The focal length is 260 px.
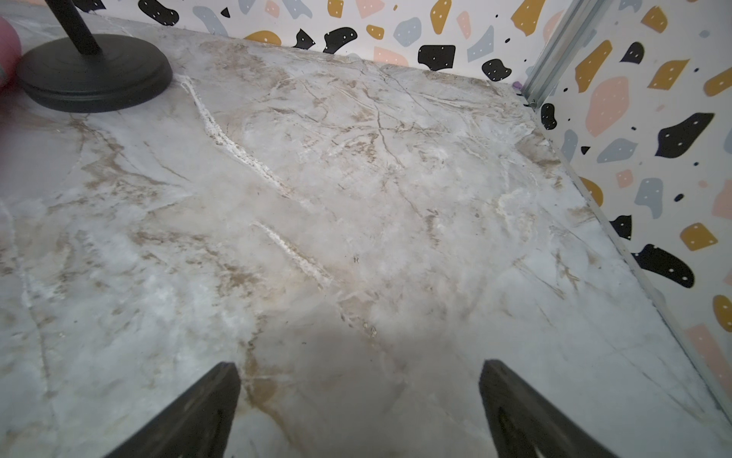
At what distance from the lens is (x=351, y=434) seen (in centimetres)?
12.2

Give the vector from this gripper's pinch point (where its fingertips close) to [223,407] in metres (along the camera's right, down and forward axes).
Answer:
(-0.047, 0.005, -0.010)

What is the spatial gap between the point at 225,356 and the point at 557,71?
1.713 ft

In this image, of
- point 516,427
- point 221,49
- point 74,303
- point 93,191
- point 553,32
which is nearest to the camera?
point 516,427

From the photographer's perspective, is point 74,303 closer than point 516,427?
No

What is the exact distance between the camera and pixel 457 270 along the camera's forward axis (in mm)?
183

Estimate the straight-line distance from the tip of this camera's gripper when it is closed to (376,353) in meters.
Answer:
0.05

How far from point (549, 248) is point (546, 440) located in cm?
18.2

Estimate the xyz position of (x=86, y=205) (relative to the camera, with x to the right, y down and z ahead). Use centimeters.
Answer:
(-18.2, -1.4, 17.0)

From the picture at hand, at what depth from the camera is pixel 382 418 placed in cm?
12.7

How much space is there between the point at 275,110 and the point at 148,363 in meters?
0.22

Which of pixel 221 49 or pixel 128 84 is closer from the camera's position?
pixel 128 84

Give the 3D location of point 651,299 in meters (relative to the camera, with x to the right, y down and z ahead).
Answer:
(0.220, 0.051, 0.193)

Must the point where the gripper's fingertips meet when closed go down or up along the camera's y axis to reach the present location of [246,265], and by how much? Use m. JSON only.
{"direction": "up", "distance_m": 0.028}

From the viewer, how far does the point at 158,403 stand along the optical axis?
4.67 inches

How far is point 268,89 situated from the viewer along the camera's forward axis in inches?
11.02

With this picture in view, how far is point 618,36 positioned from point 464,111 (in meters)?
0.20

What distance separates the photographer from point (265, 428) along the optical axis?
0.12m

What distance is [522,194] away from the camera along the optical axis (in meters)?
0.24

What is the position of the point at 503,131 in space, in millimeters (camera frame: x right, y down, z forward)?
(166, -103, 298)

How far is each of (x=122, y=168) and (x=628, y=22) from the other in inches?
21.05

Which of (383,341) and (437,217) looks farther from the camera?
(437,217)

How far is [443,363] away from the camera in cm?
14.6

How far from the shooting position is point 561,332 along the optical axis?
0.548 feet

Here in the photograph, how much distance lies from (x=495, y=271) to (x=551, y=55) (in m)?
0.37

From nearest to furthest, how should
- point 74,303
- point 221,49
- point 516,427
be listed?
point 516,427 < point 74,303 < point 221,49

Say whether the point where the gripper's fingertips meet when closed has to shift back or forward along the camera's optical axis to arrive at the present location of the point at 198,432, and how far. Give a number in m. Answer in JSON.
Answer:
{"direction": "back", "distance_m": 0.021}
